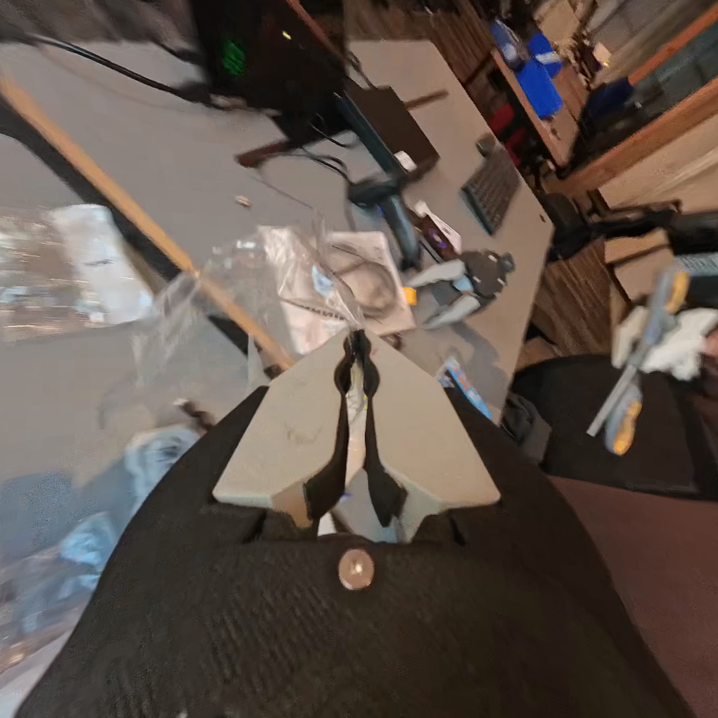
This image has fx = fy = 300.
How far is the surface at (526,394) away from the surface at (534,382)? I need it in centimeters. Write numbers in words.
five centimetres
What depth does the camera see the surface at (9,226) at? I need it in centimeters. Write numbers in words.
thirty centimetres
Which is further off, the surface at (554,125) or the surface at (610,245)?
the surface at (610,245)
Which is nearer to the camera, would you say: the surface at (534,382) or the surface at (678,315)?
the surface at (678,315)
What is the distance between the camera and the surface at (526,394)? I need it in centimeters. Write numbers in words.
one hundred eleven centimetres
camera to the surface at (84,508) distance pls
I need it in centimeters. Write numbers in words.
twenty-eight centimetres
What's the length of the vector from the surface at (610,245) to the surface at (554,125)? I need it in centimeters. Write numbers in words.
four hundred twenty-two centimetres
